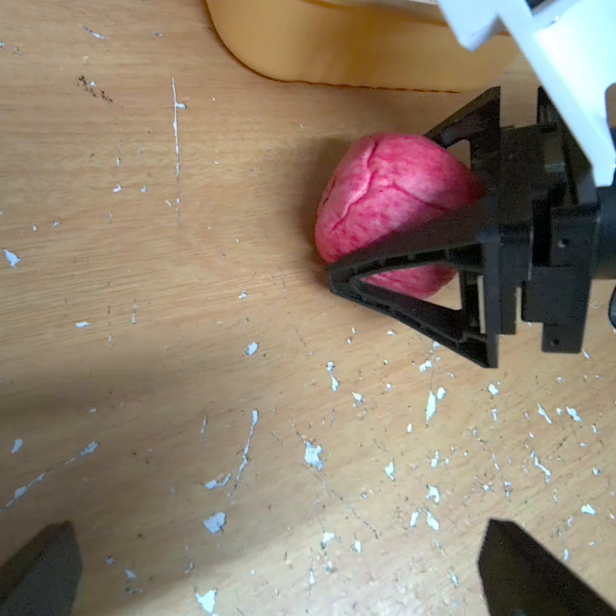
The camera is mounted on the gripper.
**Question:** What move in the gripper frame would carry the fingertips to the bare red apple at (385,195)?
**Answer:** 4.8 cm to the right, 4.5 cm up, 11.7 cm forward

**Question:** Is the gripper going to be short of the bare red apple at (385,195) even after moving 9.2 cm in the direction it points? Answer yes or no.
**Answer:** Yes

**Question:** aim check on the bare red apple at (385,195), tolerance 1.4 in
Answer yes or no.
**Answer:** No

